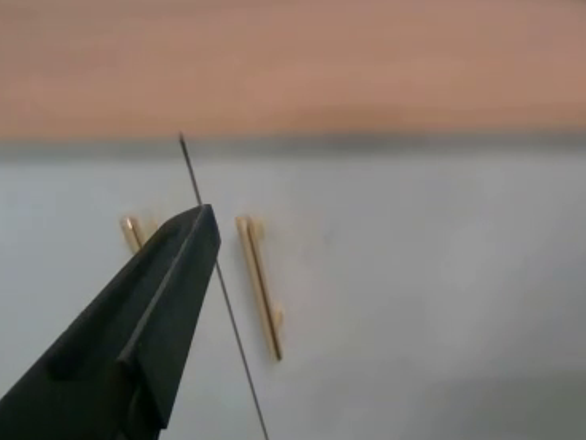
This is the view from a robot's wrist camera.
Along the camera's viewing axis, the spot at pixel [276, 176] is 35 cm out.
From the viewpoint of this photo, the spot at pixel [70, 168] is 36 cm away.
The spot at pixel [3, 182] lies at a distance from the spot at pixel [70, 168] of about 5 cm.
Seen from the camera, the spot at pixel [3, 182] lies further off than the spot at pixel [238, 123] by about 6 cm.
